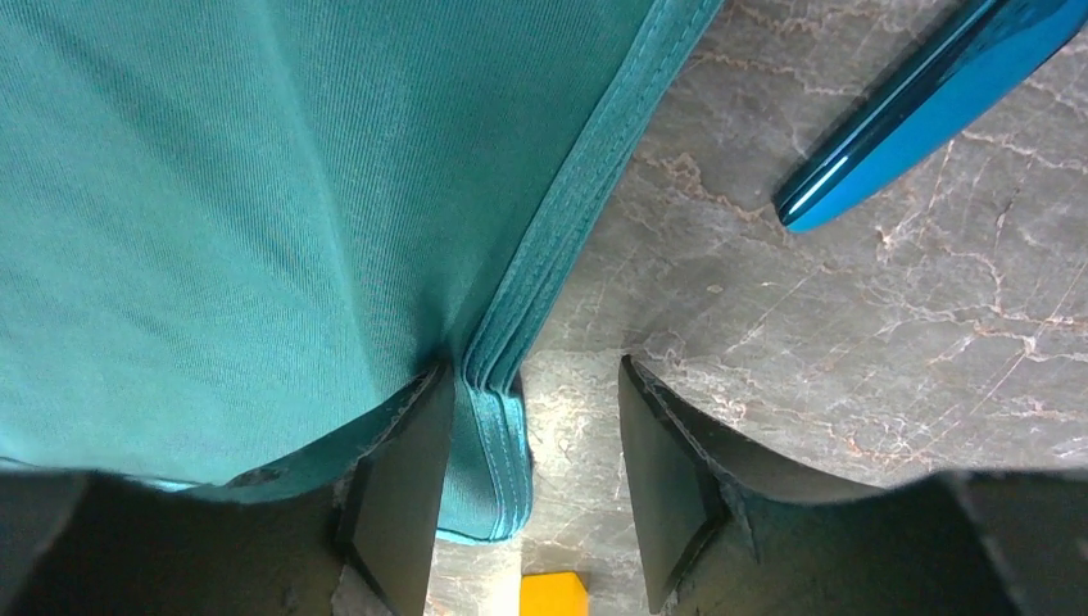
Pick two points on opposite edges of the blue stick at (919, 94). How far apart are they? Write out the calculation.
Physical span: about 1.6 cm
Opposite edges: (897, 69), (955, 135)
Span in pixels = sqrt((955 - 897)^2 + (135 - 69)^2) = 88 px
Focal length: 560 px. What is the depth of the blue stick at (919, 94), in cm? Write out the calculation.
Distance = focal length * physical span / span in pixels = 560 * 1.6 / 88 = 10.2 cm
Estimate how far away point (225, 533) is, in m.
0.047
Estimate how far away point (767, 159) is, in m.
0.111
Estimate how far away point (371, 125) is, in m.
0.108
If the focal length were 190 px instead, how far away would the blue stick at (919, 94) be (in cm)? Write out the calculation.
Distance = focal length * physical span / span in pixels = 190 * 1.6 / 88 = 3.5 cm
